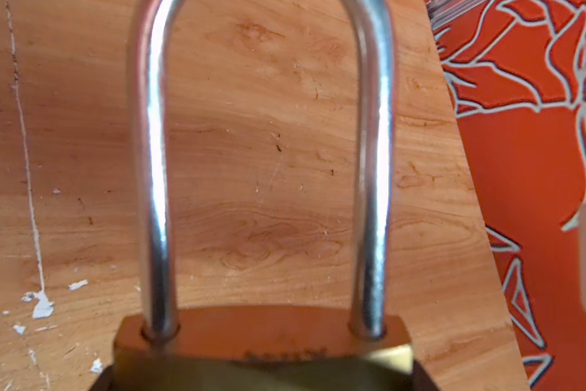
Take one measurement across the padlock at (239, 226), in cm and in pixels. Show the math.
Physical size ≈ 4.5 cm
Endpoints: (140, 226), (387, 226)
Size in pixels = 387 - 140 = 247 px
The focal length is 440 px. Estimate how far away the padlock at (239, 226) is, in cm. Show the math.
Depth = focal length * physical size / size in pixels = 440 * 4.5 / 247 = 8.0 cm
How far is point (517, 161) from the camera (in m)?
0.634
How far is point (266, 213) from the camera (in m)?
0.355
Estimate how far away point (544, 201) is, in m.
0.603
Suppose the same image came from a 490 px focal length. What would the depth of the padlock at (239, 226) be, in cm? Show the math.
Depth = focal length * physical size / size in pixels = 490 * 4.5 / 247 = 8.9 cm
